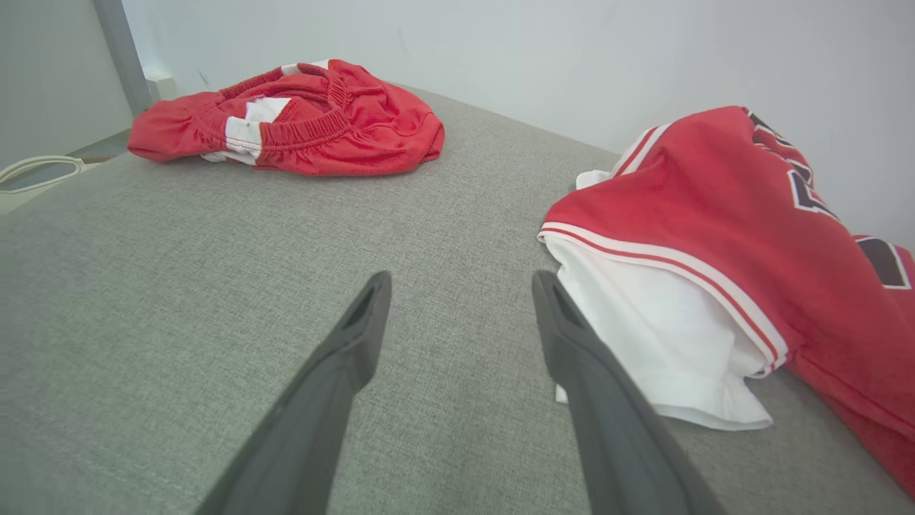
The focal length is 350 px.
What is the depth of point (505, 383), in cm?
18.0
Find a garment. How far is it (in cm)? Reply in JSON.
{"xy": [312, 120], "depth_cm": 24.3}
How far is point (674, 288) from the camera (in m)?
0.207
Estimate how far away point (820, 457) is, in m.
0.179
